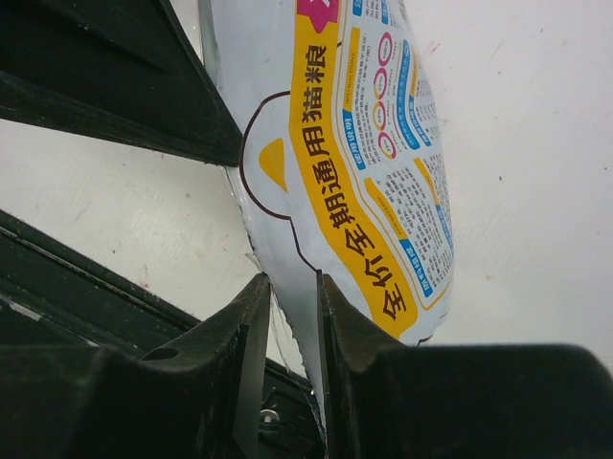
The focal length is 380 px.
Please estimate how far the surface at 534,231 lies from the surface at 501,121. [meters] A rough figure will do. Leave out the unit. 0.13
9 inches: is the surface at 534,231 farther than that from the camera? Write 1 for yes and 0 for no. 1
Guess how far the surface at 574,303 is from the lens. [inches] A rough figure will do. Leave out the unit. 17
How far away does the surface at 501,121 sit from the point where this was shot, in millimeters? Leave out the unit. 407
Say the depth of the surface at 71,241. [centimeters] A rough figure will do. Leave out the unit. 42
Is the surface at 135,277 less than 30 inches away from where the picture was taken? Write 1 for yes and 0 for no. 1
